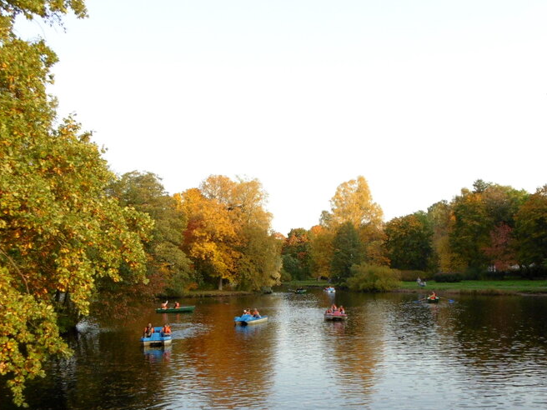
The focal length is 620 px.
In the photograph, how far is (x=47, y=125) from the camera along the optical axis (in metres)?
16.1

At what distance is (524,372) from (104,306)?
29.4 metres

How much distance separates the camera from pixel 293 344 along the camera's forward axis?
41.9m

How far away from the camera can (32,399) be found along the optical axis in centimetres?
2562

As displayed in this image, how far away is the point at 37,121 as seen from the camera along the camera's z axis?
1535cm

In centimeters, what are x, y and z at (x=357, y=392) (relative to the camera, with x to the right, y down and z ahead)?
(364, 813, 2605)

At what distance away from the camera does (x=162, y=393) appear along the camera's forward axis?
26578 mm

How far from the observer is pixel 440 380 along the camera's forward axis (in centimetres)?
2791

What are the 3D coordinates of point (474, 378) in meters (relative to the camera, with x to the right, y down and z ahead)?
(9.48, 8.21, 28.07)

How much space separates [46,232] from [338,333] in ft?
118

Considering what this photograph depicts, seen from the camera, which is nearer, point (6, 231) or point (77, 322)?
point (6, 231)

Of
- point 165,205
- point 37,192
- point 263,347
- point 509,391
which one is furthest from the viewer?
point 165,205

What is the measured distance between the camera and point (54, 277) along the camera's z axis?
53.1ft

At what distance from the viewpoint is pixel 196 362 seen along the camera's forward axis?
114ft

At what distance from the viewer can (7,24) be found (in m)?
15.6

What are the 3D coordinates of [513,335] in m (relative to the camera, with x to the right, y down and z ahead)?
(17.06, 9.27, 42.34)

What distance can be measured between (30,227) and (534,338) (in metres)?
35.9

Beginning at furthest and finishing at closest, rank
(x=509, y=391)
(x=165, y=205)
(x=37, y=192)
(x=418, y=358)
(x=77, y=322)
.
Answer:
(x=165, y=205) > (x=77, y=322) > (x=418, y=358) > (x=509, y=391) > (x=37, y=192)

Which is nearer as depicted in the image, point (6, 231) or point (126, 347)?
point (6, 231)

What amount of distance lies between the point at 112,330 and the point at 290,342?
54.5ft

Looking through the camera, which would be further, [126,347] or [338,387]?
[126,347]

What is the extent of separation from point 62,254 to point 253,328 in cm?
3821

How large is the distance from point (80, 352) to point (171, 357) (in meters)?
6.62
